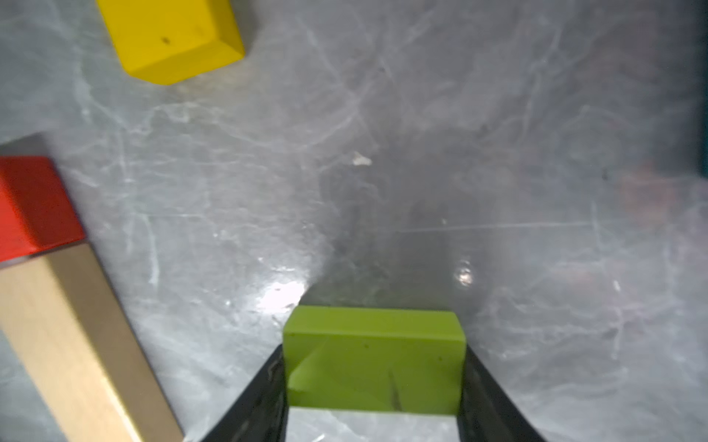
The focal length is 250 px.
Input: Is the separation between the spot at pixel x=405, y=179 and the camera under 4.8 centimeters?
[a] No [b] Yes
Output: [a]
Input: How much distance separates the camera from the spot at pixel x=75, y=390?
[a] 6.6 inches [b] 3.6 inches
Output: [b]
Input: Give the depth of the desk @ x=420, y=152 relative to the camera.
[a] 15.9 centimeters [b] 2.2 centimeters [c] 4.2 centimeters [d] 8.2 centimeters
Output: [d]
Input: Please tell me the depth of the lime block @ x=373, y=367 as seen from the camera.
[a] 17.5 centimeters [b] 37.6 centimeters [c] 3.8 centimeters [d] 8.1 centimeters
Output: [d]
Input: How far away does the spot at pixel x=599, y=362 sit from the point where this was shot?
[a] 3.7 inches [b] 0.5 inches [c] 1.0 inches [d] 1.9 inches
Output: [a]
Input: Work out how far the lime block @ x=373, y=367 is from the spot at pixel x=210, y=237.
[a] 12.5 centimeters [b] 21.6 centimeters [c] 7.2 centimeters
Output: [c]
